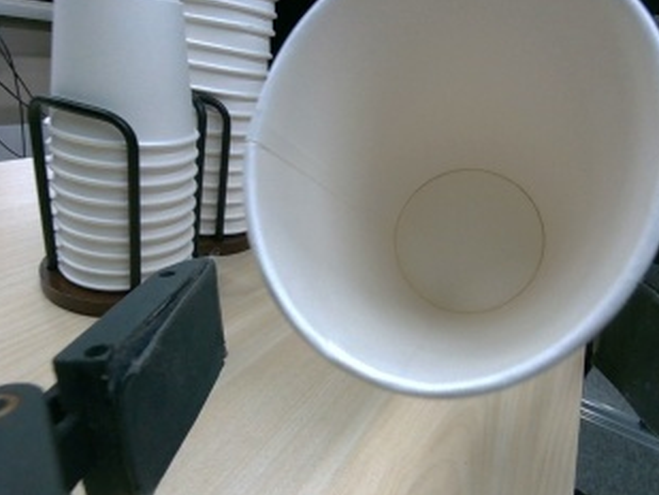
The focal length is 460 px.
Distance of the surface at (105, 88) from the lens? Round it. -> 24 centimeters.
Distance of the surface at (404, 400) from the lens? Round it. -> 25 centimeters.
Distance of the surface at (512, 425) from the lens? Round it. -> 24 centimeters.
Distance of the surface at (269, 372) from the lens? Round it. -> 26 centimeters.
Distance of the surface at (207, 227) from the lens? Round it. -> 35 centimeters.
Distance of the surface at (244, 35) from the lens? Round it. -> 30 centimeters.
